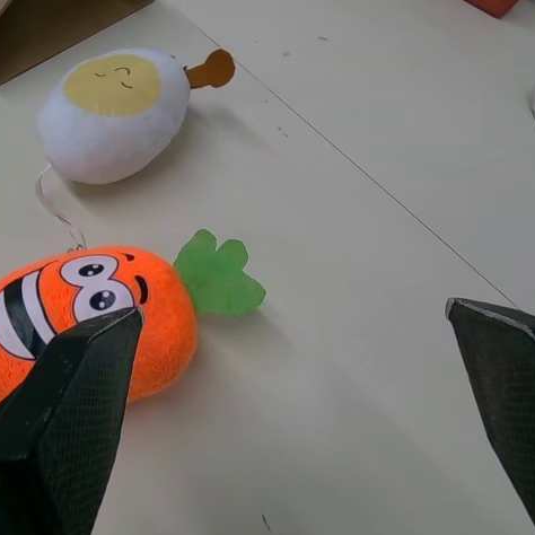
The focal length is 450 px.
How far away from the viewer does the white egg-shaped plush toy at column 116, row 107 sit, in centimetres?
About 22.6 centimetres.
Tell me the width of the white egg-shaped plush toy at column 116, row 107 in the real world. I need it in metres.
My estimate is 0.059 metres.
